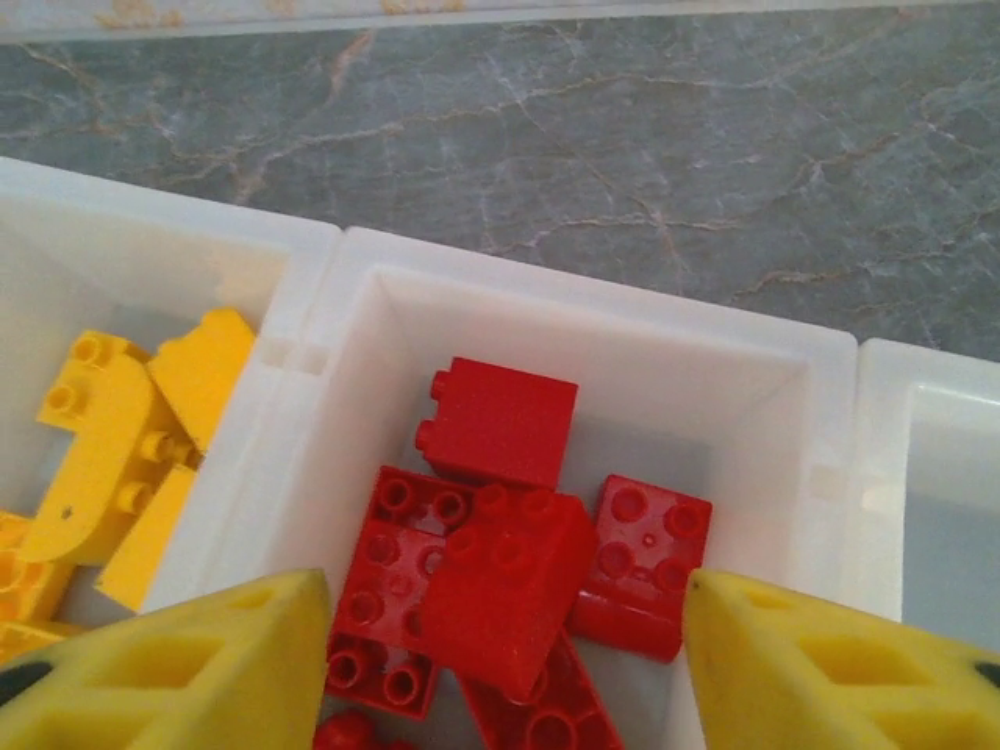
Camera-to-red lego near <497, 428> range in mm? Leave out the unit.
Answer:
174
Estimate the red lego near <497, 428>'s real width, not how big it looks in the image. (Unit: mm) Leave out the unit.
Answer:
38
